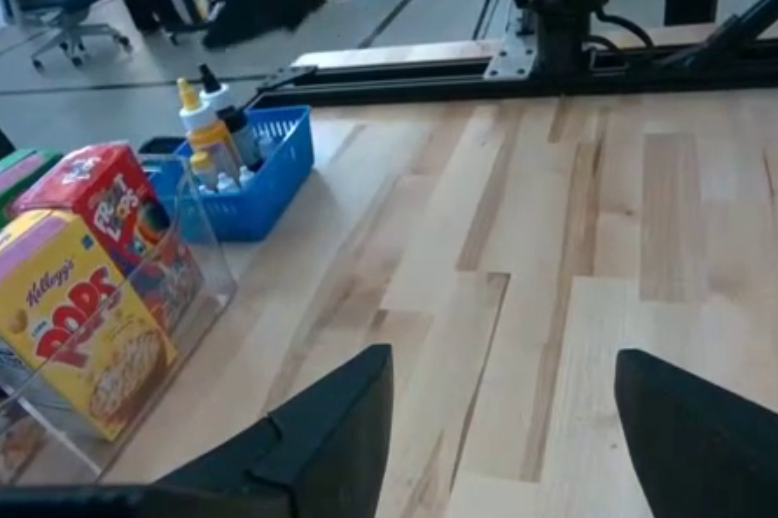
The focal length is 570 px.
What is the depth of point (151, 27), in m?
4.013
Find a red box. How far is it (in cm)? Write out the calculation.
Location: (97, 186)
Edge pixels: (54, 166), (200, 278)
Size in pixels = sqrt((200 - 54)^2 + (278 - 166)^2) = 184 px
Real size: about 12.3 cm
Depth = focal length * real size / size in pixels = 570 * 12.3 / 184 = 38.1 cm
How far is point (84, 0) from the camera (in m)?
3.925
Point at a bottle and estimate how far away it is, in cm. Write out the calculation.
Location: (207, 133)
Edge pixels: (178, 92), (232, 174)
Size in pixels = sqrt((232 - 178)^2 + (174 - 92)^2) = 98 px
Real size: about 8.3 cm
Depth = focal length * real size / size in pixels = 570 * 8.3 / 98 = 48.3 cm
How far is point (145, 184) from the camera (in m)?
0.401
